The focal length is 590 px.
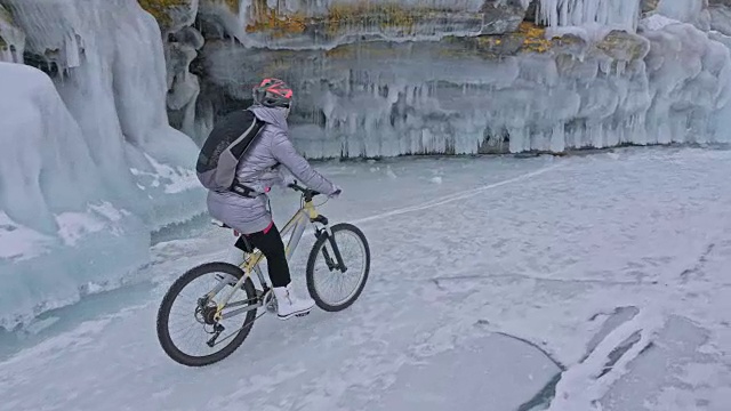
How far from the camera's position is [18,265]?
448cm

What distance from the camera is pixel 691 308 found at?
441cm

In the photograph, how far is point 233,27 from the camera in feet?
27.7

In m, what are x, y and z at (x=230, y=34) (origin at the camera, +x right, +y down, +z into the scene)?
(-1.99, -2.52, 8.77)

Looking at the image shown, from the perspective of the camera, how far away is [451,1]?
28.8 feet

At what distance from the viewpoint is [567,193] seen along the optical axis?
26.1 feet

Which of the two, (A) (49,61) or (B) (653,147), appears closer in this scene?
(A) (49,61)

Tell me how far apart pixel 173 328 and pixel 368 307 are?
1531mm

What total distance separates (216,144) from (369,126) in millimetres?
7303

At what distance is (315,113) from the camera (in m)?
10.6

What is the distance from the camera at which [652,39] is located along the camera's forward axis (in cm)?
1093

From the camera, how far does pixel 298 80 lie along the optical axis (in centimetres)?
988

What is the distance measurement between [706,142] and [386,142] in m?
6.22

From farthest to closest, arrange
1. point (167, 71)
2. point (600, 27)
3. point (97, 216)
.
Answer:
point (600, 27) → point (167, 71) → point (97, 216)

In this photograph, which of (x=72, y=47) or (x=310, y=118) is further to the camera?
(x=310, y=118)

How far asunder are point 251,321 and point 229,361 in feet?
0.97

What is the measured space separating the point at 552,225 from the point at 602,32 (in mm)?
5124

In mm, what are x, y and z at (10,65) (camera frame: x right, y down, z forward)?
(-2918, -1151, 4895)

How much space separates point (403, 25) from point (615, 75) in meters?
4.34

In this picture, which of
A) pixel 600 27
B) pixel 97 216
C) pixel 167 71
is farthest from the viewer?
pixel 600 27

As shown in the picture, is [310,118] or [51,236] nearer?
[51,236]

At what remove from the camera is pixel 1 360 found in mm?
4094

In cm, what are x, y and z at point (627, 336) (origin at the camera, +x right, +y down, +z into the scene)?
(179, 89, 406)
